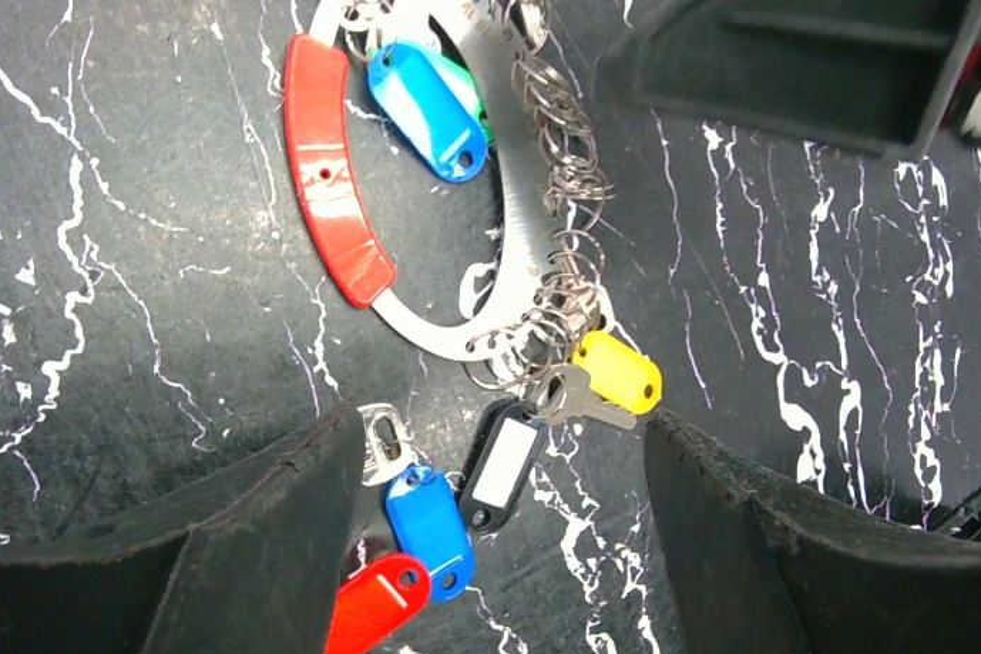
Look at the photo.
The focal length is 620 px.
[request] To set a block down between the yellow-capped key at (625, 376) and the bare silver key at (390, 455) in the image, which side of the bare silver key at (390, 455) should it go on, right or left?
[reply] right
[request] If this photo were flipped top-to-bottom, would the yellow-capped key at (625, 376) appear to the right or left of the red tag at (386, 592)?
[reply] right
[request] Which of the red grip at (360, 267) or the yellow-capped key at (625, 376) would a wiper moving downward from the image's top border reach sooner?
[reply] the red grip
